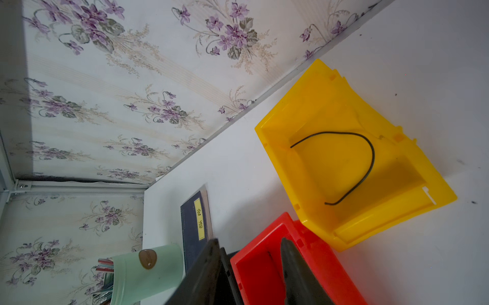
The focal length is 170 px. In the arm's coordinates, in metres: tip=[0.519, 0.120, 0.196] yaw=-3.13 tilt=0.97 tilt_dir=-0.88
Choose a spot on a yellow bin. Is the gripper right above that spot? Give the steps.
Yellow bin: pixel (277, 163)
Spot straight below the gripper: (343, 218)
Gap right in the image ~ -0.049 m
Gap up in the image ~ 0.065 m
Image right, in the arm's axes = (cos(yaw), sin(yaw)) = (cos(-3.13), sin(-3.13)) = (-1.000, -0.012)
Image up, in the arm's axes = (-sin(yaw), cos(yaw)) = (0.012, -1.000)
Move = gap right * image right + gap up * image up = -0.049 * (-1.000, -0.012) + 0.065 * (0.012, -1.000) = (0.050, -0.064) m
Target = tip + move = (0.519, 0.120) + (0.050, -0.064) = (0.569, 0.056) m
Length of the move = sqrt(0.050**2 + (-0.064)**2) = 0.081 m
Lined up (within 0.02 m)? 0.081 >= 0.02, so no
